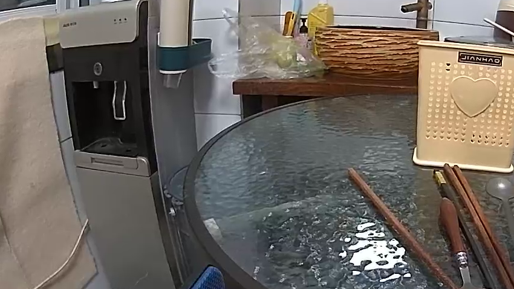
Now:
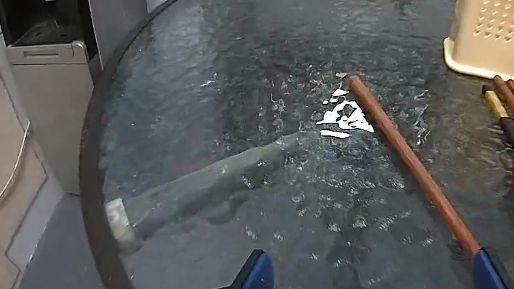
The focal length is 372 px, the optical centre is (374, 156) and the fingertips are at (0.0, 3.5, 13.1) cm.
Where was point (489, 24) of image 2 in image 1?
[434, 130]
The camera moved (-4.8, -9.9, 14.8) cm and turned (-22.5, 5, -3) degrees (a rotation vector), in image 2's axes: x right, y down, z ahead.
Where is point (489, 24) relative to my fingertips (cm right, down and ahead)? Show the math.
Same point in image 1: (434, 130)
Lens distortion: too large to triangulate
Depth by eye ≈ 27.2 cm
Right of the camera ≈ 9.1 cm
Down from the camera ≈ -10.5 cm
From the fingertips = (right, down, depth) - fingertips = (9.1, -10.5, 27.2) - (0.0, 3.5, 13.1) = (9.1, -14.0, 14.1) cm
Between the fingers? no
